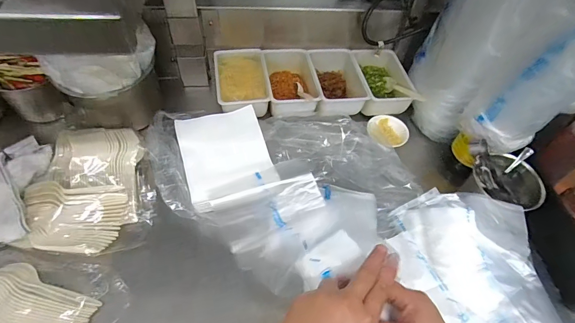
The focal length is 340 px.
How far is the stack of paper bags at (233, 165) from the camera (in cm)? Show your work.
Edges: (209, 115), (230, 204)
True span ≈ 13.9 cm
Apparent span = √((230 - 209)² + (204 - 115)²) = 91 px
Depth = focal length × true span / apparent span = 340 × 13.9 / 91 = 51.9 cm
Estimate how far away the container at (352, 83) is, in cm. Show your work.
Edges: (338, 49), (338, 115)
True span ≈ 12.4 cm
Apparent span = 115 - 49 = 66 px
Depth = focal length × true span / apparent span = 340 × 12.4 / 66 = 63.9 cm
